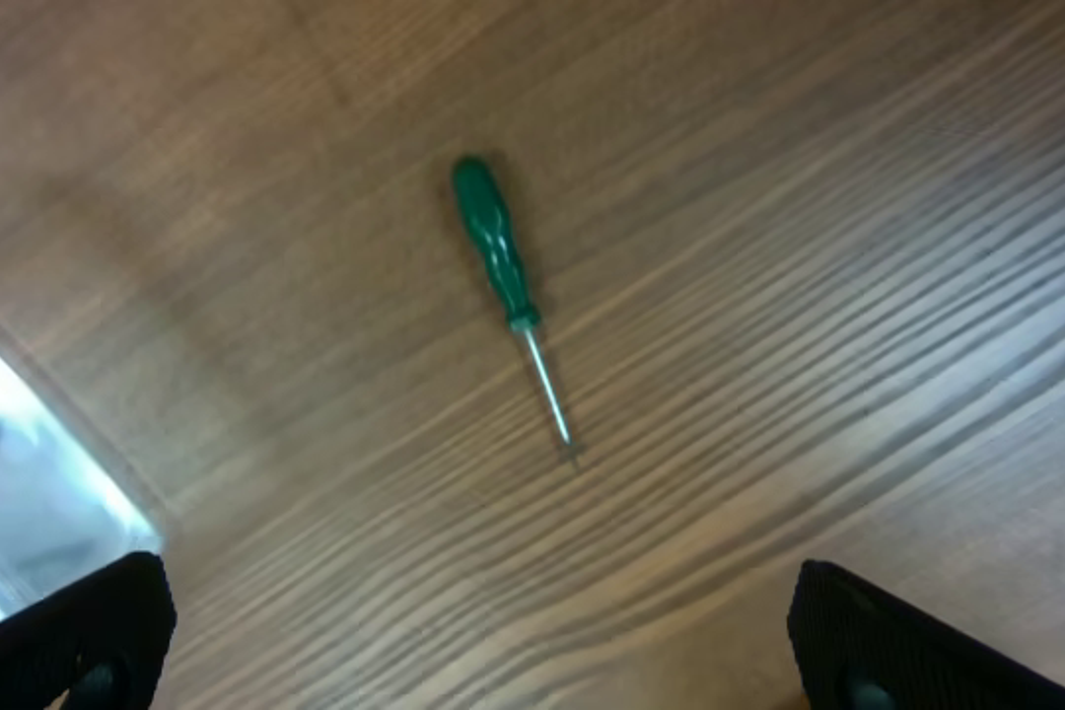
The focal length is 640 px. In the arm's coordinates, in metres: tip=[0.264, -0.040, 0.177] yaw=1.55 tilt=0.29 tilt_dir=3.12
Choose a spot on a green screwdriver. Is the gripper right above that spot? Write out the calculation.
Green screwdriver: pixel (482, 208)
Going straight down, the gripper lands at: (482, 372)
Offset right in the picture ≈ 0.000 m
Offset up in the picture ≈ 0.069 m
Picture right, in the arm's axes = (cos(yaw), sin(yaw)) = (cos(1.55), sin(1.55)) = (0.021, 1.000)
Picture up, in the arm's axes = (-sin(yaw), cos(yaw)) = (-1.000, 0.021)
Move = offset right × picture right + offset up × picture up = 0.000 × (0.021, 1.000) + 0.069 × (-1.000, 0.021) = (-0.069, 0.001) m
Goal = tip + move = (0.264, -0.040) + (-0.069, 0.001) = (0.195, -0.039) m
Length of the move = √((-0.069)² + 0.001²) = 0.069 m
Lined up (within 0.02 m)? 0.069 ≥ 0.02, so no
